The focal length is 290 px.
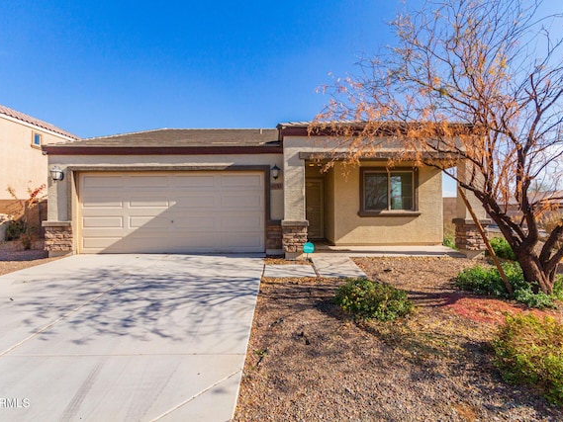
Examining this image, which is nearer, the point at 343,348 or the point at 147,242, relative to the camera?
the point at 343,348

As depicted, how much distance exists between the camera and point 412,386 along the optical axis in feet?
7.84

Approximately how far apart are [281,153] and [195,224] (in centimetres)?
325

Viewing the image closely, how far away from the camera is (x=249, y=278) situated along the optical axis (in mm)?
5668

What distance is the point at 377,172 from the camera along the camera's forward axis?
30.0 feet

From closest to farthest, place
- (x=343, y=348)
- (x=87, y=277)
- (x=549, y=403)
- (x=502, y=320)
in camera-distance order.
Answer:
(x=549, y=403) → (x=343, y=348) → (x=502, y=320) → (x=87, y=277)

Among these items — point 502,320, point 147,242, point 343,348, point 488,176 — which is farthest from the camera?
point 147,242

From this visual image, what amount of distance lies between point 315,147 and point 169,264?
15.3 ft

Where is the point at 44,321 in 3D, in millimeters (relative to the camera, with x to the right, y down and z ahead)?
(-3081, 1436, 3655)

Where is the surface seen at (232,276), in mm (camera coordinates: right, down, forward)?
(-1013, 1330, 5821)

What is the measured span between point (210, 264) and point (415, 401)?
5438mm

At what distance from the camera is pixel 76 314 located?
3.88m

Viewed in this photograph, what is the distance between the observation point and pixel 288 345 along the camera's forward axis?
3.07m

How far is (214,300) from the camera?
444 centimetres

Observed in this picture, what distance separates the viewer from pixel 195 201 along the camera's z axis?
8311 mm

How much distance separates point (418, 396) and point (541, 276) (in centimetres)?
361

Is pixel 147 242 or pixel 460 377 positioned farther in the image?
pixel 147 242

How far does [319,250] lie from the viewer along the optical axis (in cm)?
870

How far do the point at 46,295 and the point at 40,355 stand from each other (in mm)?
2243

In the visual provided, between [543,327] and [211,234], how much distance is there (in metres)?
7.19

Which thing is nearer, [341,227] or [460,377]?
[460,377]

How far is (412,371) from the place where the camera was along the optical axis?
2.60 metres

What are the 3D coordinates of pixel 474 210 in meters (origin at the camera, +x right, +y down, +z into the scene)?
(5.21, -0.03, 7.86)
